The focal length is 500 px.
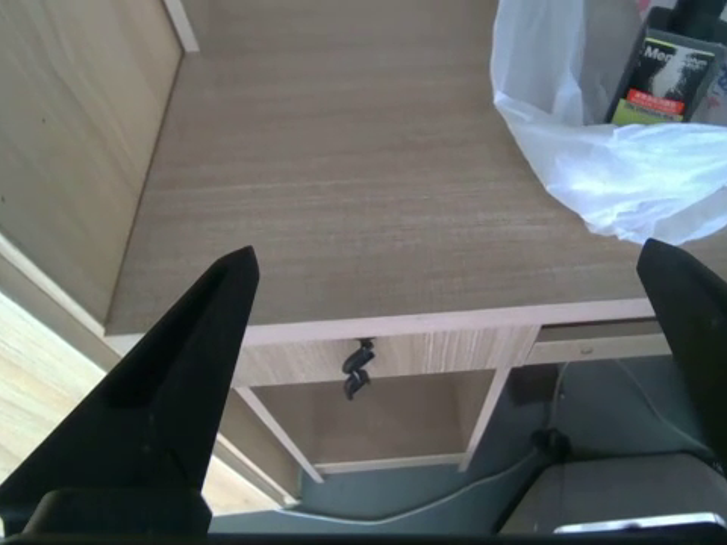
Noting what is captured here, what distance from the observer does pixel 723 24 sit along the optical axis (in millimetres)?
348

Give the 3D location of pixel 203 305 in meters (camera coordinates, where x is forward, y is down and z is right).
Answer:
(0.105, 0.007, -0.032)

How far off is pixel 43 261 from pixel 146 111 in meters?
0.195

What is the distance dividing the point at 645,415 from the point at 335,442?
0.626 m

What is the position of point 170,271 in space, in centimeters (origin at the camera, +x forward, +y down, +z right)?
(37.9, 0.0, -14.0)

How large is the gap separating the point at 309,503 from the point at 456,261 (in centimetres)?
73.7

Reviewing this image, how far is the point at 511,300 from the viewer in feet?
1.131

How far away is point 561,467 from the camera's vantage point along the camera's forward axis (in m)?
0.928

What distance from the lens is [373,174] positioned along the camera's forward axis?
16.55 inches

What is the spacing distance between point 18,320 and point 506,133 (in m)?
0.385

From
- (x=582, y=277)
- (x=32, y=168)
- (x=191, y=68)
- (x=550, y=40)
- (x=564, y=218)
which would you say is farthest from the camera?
(x=191, y=68)

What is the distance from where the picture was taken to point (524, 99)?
40.6cm

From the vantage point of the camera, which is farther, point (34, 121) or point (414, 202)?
point (414, 202)

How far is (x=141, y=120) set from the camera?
1.429ft

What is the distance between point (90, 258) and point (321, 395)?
2.081ft

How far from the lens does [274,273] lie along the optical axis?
1.218ft

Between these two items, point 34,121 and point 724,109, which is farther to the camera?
point 724,109

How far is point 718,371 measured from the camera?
3.61 inches

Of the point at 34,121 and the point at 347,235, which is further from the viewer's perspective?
the point at 347,235

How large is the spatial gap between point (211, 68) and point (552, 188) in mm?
356

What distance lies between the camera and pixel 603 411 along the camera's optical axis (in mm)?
982

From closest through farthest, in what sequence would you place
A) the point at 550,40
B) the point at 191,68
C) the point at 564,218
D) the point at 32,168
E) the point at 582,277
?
1. the point at 32,168
2. the point at 582,277
3. the point at 564,218
4. the point at 550,40
5. the point at 191,68

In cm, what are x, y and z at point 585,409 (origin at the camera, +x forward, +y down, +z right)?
(98.6, 28.0, 45.3)
